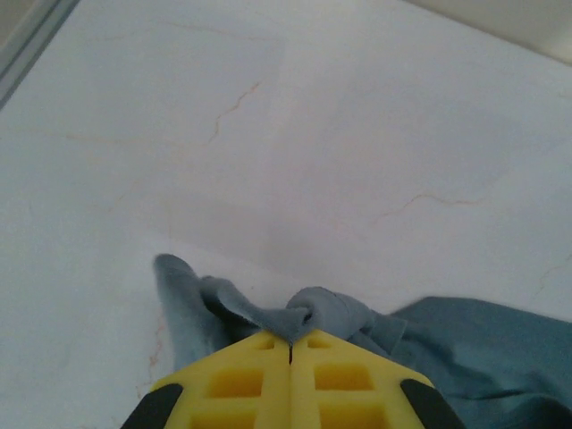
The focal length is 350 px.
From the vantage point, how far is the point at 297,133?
1.194 ft

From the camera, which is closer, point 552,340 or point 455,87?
point 552,340

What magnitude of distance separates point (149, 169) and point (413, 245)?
0.261 metres

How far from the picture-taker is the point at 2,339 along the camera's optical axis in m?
0.250

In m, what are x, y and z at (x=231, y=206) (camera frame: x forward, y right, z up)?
(0.321, -0.050, 0.006)

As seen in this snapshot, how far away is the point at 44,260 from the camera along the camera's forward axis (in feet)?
0.894

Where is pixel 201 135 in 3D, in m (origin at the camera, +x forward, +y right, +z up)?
(0.340, -0.082, 0.076)

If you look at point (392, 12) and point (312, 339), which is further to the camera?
point (392, 12)

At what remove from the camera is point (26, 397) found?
24.1cm

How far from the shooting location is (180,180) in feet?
1.046

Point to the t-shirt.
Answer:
(326,308)

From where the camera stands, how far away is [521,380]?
0.304m

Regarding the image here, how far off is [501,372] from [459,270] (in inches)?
3.72

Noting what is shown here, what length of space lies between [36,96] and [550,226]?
21.45 inches

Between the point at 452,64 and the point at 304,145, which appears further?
the point at 452,64

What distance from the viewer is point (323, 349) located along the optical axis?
3.02 inches

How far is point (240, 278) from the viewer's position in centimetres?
29.9

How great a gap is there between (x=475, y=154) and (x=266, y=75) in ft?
0.841
